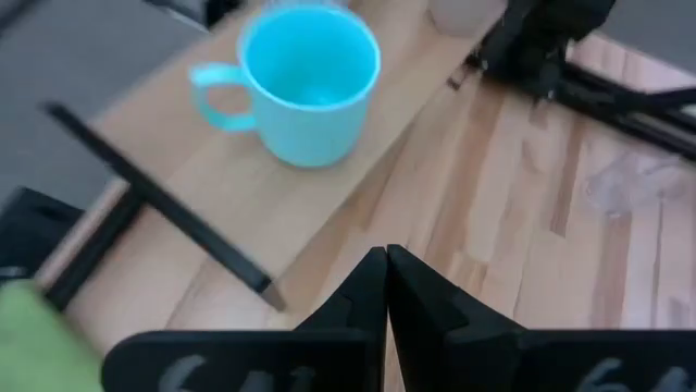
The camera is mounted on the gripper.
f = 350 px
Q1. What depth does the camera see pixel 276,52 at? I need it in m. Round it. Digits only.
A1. 0.25

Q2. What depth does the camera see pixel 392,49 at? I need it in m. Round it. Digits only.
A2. 0.35

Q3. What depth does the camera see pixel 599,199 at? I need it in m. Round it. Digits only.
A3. 0.49

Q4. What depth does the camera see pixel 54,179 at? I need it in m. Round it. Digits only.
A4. 1.24

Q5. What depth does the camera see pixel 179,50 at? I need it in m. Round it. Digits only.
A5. 1.49

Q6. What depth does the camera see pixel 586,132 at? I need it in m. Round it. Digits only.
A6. 0.54

